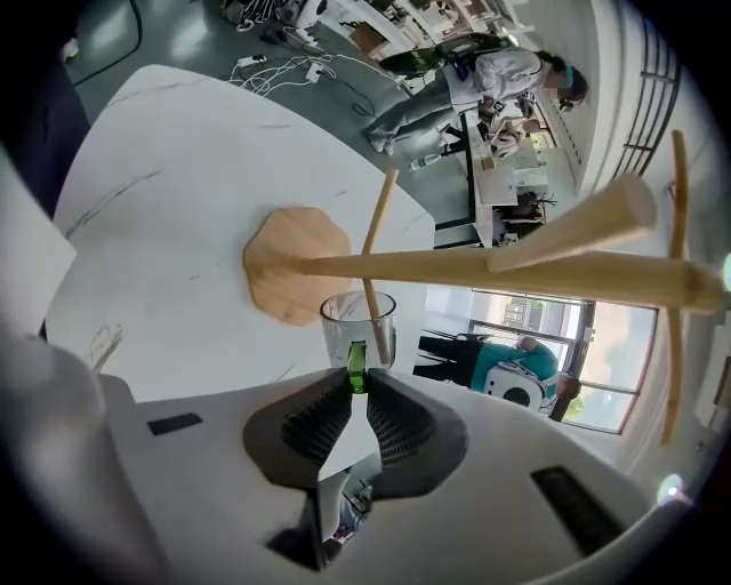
Depth comparison of pixel (338, 291) and the tree at (503, 271): the farther is pixel (338, 291).
The distance between the lens and pixel (415, 209) is 0.407 metres.
Along the camera's viewing axis, pixel (372, 275) is 0.134 metres out.
Of pixel (430, 306) and pixel (475, 168), nearest the camera position is pixel (475, 168).
